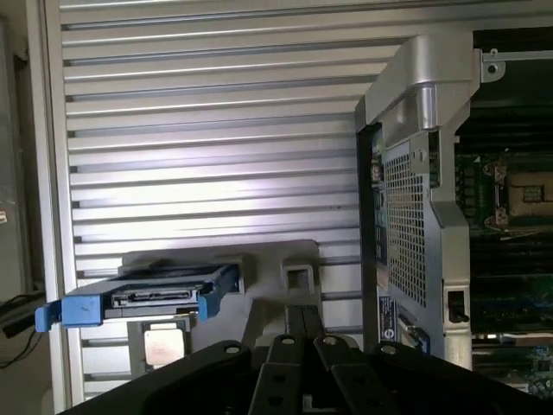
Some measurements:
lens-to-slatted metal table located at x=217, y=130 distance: 37.7 centimeters.
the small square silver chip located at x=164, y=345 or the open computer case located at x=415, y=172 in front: The open computer case.
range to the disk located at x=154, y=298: 22.6 centimeters.
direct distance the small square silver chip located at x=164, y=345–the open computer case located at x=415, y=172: 30.2 centimeters.
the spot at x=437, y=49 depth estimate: 20.5 centimeters.
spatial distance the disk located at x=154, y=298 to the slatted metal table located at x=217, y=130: 21.2 centimeters.
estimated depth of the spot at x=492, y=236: 35.1 centimeters.
